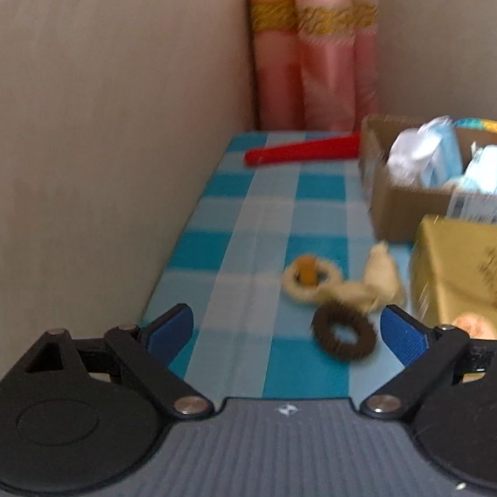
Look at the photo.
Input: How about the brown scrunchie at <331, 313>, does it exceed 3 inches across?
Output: No
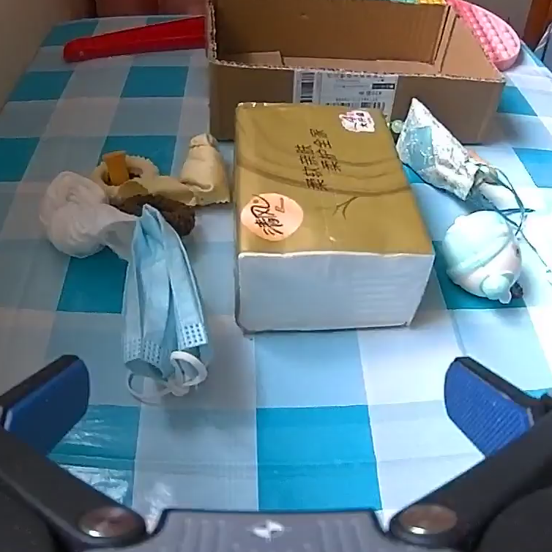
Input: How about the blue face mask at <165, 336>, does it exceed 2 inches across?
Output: No
